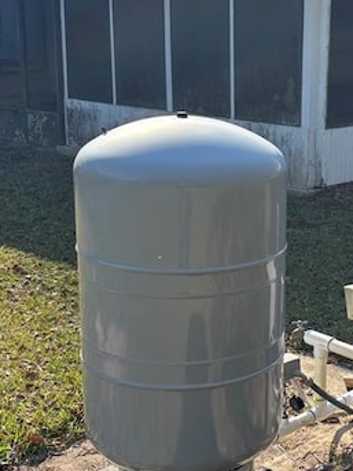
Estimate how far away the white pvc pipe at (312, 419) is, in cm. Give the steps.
Edge pixels: (279, 433), (338, 410)
True size: about 29.1 cm
Apparent size = sqrt((338 - 279)^2 + (433 - 410)^2) = 63 px
Focal length: about 870 px
Depth = focal length * true size / apparent size = 870 * 29.1 / 63 = 401.9 cm
